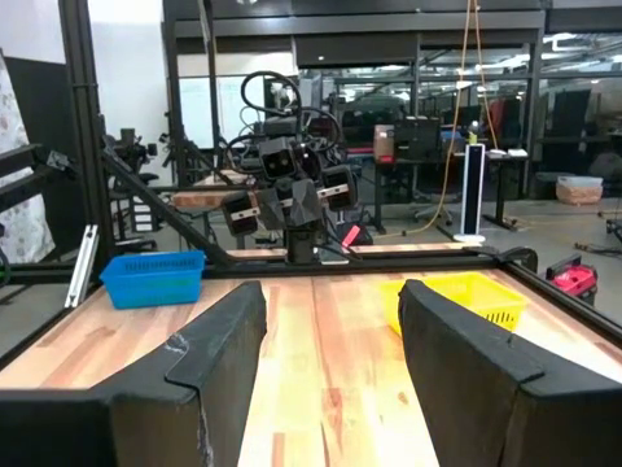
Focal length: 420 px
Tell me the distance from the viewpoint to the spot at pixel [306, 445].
approximately 0.36 metres
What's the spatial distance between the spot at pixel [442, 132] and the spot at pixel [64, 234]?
approximately 3.25 metres
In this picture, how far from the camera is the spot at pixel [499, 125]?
approximately 4.28 metres
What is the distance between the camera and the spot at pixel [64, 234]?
approximately 2.64 metres
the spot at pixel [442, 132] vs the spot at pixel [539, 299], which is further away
the spot at pixel [442, 132]
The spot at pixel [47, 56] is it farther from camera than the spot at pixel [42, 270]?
yes
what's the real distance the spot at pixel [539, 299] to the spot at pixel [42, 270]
approximately 0.86 metres
